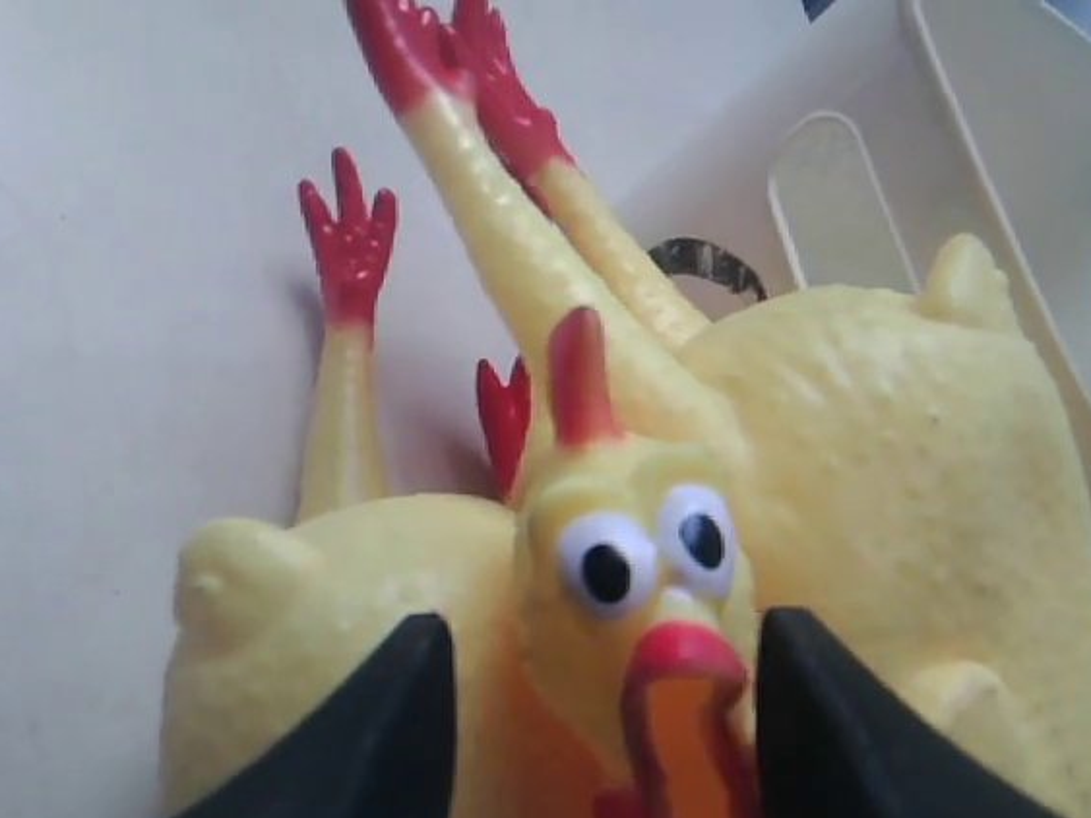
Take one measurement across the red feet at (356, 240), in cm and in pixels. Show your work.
Actual size: about 4.3 cm
Edge pixels: (335, 151), (375, 315)
Apparent size = sqrt((375 - 335)^2 + (315 - 151)^2) = 169 px
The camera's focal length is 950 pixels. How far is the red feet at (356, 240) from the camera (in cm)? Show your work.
Distance from the camera = focal length * actual size / apparent size = 950 * 4.3 / 169 = 24.2 cm
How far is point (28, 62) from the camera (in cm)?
22.7
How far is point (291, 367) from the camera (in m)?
0.24
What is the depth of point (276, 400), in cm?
23.4
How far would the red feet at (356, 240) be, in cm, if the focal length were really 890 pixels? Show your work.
Distance from the camera = focal length * actual size / apparent size = 890 * 4.3 / 169 = 22.6 cm
